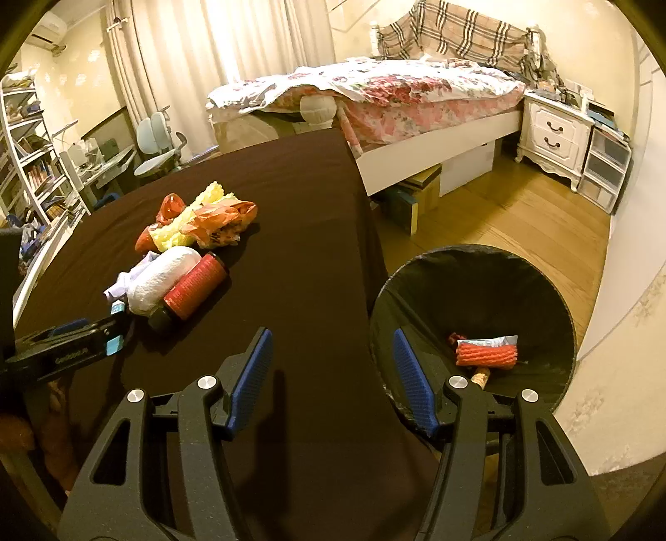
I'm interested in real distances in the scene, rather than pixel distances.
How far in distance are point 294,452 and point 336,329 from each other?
7.0 cm

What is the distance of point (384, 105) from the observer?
63.1 cm

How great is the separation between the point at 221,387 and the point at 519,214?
4.666 ft

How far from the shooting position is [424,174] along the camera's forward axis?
0.96 metres

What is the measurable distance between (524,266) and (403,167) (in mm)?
696

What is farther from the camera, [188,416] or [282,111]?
[282,111]

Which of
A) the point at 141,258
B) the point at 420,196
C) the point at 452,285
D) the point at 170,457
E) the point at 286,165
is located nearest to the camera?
the point at 170,457

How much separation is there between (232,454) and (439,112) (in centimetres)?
108.8

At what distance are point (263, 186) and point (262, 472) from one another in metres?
0.28

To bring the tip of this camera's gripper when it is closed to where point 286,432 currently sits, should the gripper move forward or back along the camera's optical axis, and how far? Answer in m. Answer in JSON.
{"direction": "back", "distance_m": 0.025}

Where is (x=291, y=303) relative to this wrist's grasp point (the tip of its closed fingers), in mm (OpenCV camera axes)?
(-28, -15, 29)

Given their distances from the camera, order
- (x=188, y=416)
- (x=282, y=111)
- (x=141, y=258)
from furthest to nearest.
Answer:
(x=282, y=111), (x=141, y=258), (x=188, y=416)

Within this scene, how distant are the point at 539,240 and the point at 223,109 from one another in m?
1.83

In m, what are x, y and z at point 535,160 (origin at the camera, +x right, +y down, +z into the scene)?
(1.420, -0.762, 1.277)

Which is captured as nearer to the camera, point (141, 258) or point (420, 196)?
point (141, 258)

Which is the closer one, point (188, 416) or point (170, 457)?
point (188, 416)

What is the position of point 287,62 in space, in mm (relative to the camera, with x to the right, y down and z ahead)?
(-533, -2381, 2225)

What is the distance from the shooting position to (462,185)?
4.111 feet

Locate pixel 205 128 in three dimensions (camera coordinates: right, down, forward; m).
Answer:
(-1.398, -1.527, 2.247)

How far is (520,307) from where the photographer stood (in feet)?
0.99

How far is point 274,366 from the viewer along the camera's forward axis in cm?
13.1

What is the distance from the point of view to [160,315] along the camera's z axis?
0.474 ft

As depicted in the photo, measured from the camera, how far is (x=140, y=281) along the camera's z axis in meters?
0.14

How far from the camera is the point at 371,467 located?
88mm

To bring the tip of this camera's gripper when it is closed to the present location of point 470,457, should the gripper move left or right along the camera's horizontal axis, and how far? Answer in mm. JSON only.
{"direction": "right", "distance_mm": 32}

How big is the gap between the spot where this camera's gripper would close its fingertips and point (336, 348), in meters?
0.007

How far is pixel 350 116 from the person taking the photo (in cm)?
60.5
